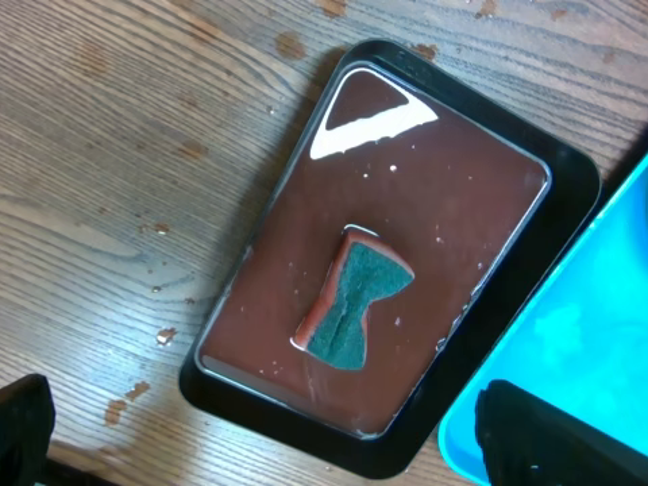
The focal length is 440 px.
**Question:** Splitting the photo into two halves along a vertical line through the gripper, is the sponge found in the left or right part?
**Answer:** right

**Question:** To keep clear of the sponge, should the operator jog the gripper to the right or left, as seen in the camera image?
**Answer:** left

